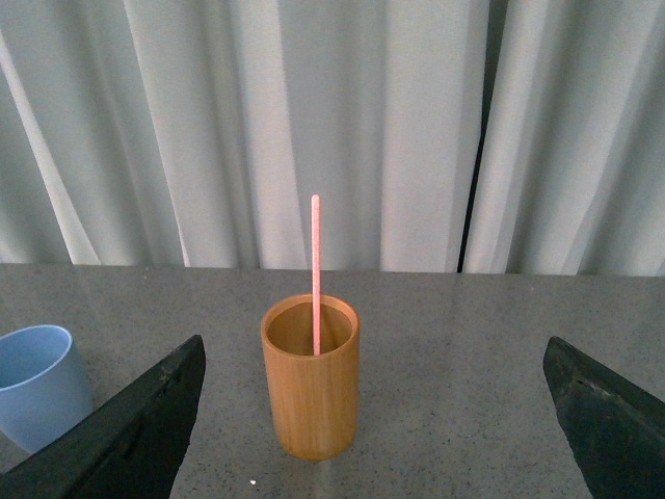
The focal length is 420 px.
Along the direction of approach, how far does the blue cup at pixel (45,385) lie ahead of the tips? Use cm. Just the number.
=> 15.7
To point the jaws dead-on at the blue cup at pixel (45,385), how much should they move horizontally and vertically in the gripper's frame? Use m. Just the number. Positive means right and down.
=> -0.241, 0.187
